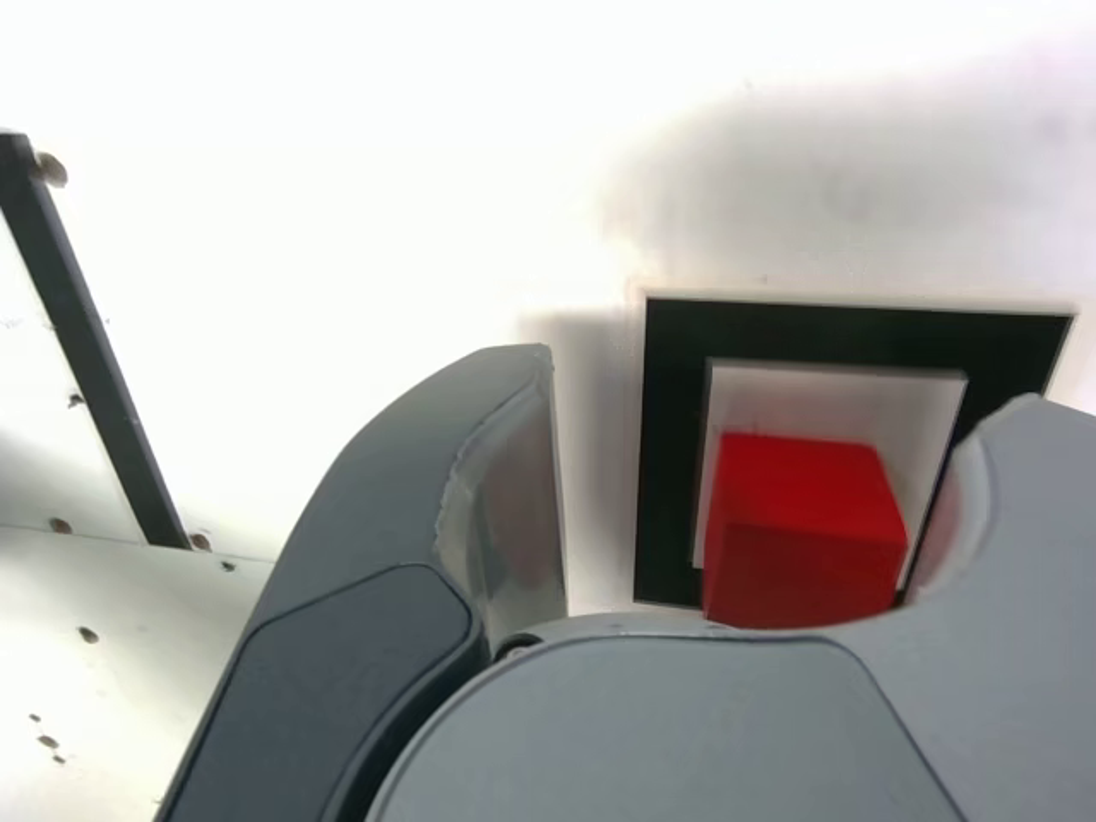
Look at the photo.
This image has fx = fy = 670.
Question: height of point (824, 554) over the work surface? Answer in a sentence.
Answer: Point (824, 554) is 1.6 in above the work surface.

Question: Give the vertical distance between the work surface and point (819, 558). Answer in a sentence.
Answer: Point (819, 558) is 1.6 in above the work surface.

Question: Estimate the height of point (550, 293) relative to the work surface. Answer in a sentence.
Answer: Point (550, 293) is 0.0 in above the work surface.

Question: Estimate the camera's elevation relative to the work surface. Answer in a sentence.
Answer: The lens's height over the work surface is 6.4 in.

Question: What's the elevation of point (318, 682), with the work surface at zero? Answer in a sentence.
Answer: Point (318, 682) is 5.0 in above the work surface.

